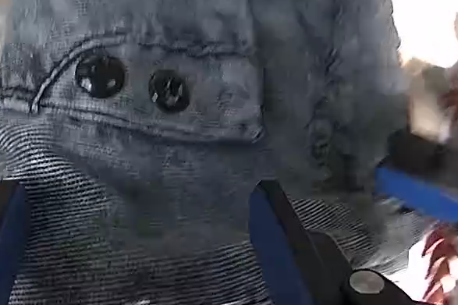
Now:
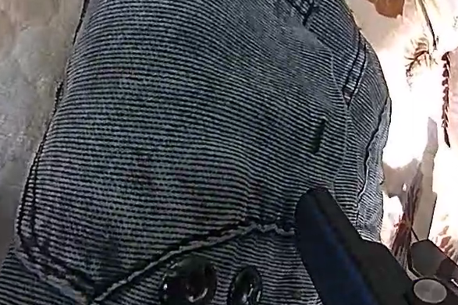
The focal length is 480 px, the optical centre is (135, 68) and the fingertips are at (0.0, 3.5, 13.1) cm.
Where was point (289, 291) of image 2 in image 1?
[219, 95]
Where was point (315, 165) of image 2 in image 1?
[217, 0]
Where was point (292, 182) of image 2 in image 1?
[196, 14]
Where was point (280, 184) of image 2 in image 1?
[181, 15]
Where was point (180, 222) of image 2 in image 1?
[77, 28]
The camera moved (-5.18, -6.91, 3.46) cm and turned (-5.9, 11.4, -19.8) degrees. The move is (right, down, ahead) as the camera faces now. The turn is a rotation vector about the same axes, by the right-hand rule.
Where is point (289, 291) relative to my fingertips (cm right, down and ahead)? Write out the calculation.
Same point in image 1: (219, 95)
Lens distortion: too large to triangulate
Depth by eye: about 11.9 cm
Right of the camera: about 4.3 cm
Down from the camera: about 6.2 cm
Offset = (right, down, depth) - fingertips = (4.3, 6.2, 11.9) - (0.0, 3.5, 13.1) = (4.3, 2.7, -1.2) cm
Would closing now pinch that exact spot? no
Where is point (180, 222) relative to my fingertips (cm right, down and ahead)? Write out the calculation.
Same point in image 1: (77, 28)
Lens distortion: small
With the camera's turn undone = (77, 28) rotated by (5.9, -11.4, 19.8) degrees = (4, -60)
Shift in y = -60 - 222 = -282 px
Pixels from centre = -60 - 68 = -128 px
Depth = (focal length * move down - pixels from centre * move ahead) / shift = (480 * (-6.91) - (-128) * 3.46) / (-282) = (-3316.8 - (-442.88)) / (-282) = -2873.92 / (-282) = 10.2 cm
Right of the camera = (x - centre x) * depth / focal length = (180 - 135) * 10.2 / 480 = 1.0 cm
Down from the camera = (y - centre y) * depth / focal length = (222 - 68) * 10.2 / 480 = 3.3 cm
Offset = (right, down, depth) - fingertips = (1.0, 3.3, 10.2) - (0.0, 3.5, 13.1) = (1.0, -0.2, -2.9) cm
Would closing now pinch that exact spot? maybe
